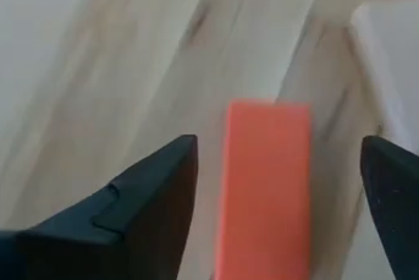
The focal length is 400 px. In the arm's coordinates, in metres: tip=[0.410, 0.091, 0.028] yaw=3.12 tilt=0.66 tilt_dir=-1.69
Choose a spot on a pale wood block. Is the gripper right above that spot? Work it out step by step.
Pale wood block: at (413, 76)
Going straight down, the gripper lands at: (275, 166)
Offset right in the picture: about 0.057 m
Offset up in the picture: about 0.036 m
Picture right, in the arm's axes = (cos(yaw), sin(yaw)) = (cos(3.12), sin(3.12)) = (-1.000, 0.022)
Picture up, in the arm's axes = (-sin(yaw), cos(yaw)) = (-0.022, -1.000)
Move = offset right * picture right + offset up * picture up = 0.057 * (-1.000, 0.022) + 0.036 * (-0.022, -1.000) = (-0.058, -0.035) m
Target = tip + move = (0.410, 0.091) + (-0.058, -0.035) = (0.352, 0.056) m
Length of the move = sqrt((-0.058)^2 + (-0.035)^2) = 0.068 m
Lined up (within 0.02 m)? 0.068 >= 0.02, so no
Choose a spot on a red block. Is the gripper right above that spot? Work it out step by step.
Red block: at (266, 193)
Going straight down, the gripper lands at: (275, 166)
Offset right in the picture: about -0.003 m
Offset up in the picture: about -0.009 m
Picture right, in the arm's axes = (cos(yaw), sin(yaw)) = (cos(3.12), sin(3.12)) = (-1.000, 0.022)
Picture up, in the arm's axes = (-sin(yaw), cos(yaw)) = (-0.022, -1.000)
Move = offset right * picture right + offset up * picture up = -0.003 * (-1.000, 0.022) + (-0.009) * (-0.022, -1.000) = (0.003, 0.009) m
Target = tip + move = (0.410, 0.091) + (0.003, 0.009) = (0.413, 0.100) m
Length of the move = sqrt(0.003^2 + 0.009^2) = 0.009 m
Lined up (within 0.02 m)? 0.009 < 0.02, so yes
